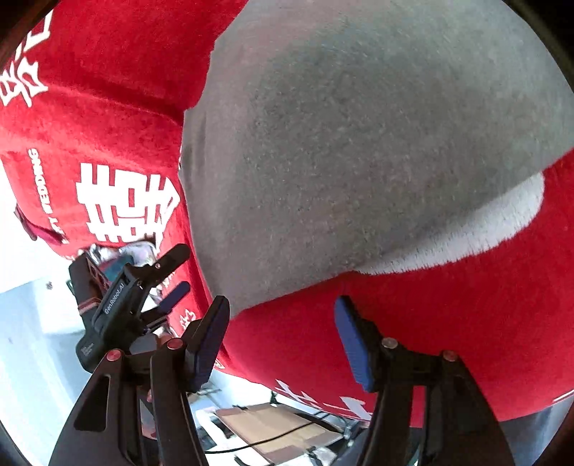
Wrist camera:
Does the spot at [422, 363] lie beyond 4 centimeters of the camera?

yes

